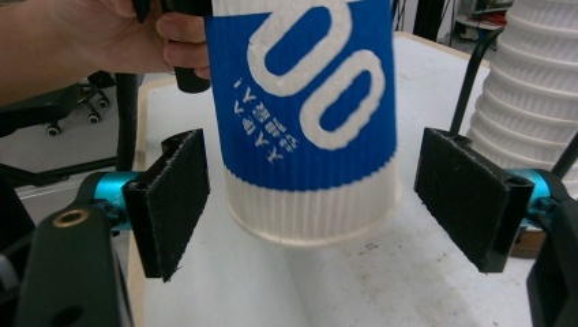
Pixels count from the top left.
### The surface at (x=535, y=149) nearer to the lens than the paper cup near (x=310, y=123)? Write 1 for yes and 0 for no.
0

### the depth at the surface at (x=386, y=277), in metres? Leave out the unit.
0.200

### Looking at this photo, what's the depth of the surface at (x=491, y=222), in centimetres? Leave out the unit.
7.3

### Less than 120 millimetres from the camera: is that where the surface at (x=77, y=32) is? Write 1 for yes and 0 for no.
0

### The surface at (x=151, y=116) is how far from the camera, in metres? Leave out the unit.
0.412

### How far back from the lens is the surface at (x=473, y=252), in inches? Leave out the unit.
3.1

